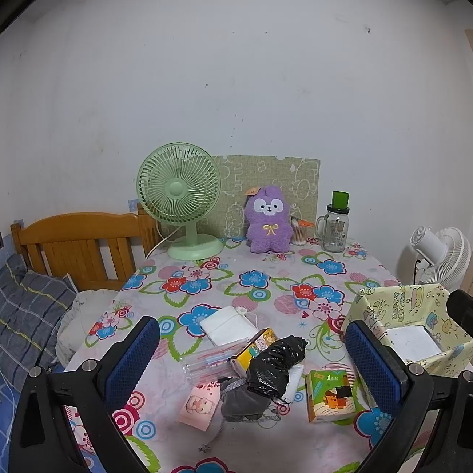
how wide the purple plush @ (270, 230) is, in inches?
Around 4.8 inches, I'd say.

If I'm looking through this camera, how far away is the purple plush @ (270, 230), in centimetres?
Looks like 65.1 centimetres.

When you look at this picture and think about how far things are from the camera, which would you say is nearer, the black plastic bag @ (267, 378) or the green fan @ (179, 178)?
The black plastic bag is closer to the camera.

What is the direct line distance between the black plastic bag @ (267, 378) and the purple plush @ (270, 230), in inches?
Close to 18.8 inches.

